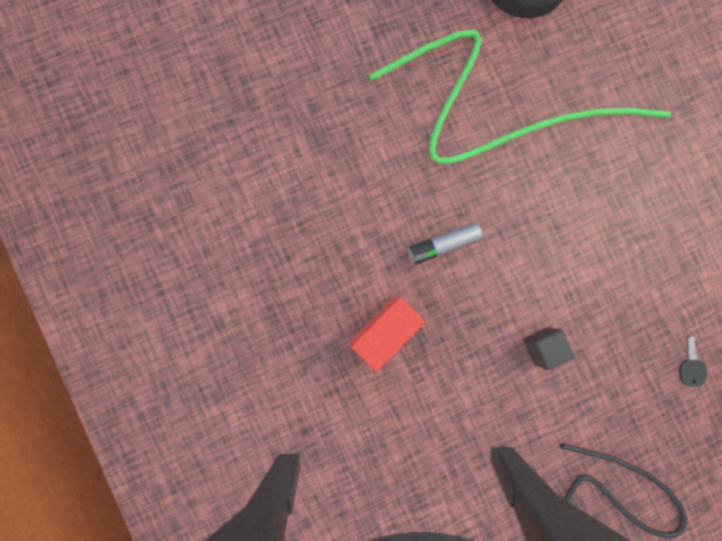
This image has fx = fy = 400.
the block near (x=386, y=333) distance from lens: 33.0 cm
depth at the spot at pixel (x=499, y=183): 37.8 cm
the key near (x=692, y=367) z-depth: 37.9 cm
